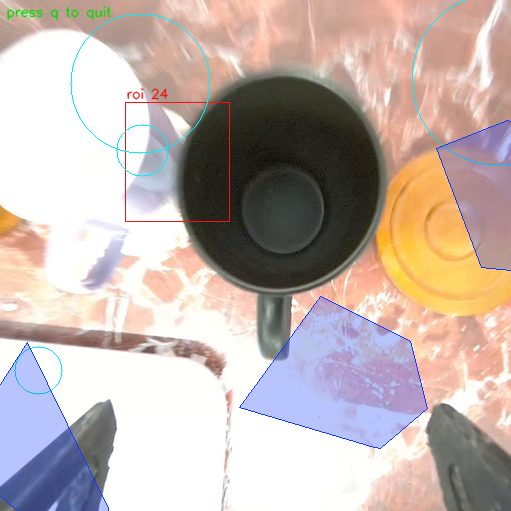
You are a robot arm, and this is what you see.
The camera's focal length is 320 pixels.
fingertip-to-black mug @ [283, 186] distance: 16 cm
